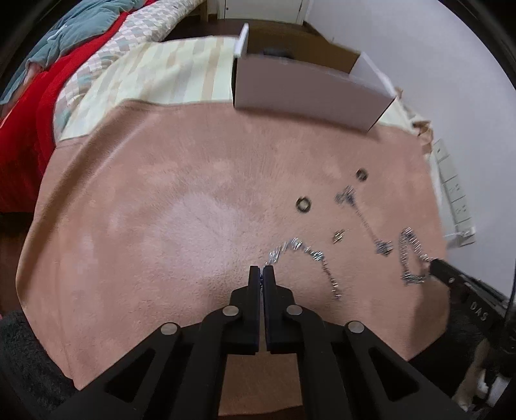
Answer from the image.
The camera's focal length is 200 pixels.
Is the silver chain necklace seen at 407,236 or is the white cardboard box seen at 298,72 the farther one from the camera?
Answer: silver chain necklace
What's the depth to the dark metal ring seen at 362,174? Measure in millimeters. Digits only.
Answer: 199
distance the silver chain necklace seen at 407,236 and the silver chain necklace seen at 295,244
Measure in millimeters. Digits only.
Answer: 144
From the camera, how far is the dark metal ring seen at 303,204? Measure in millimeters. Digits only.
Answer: 177
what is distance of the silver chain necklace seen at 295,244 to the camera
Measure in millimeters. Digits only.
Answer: 165
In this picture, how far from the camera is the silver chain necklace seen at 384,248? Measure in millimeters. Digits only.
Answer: 175
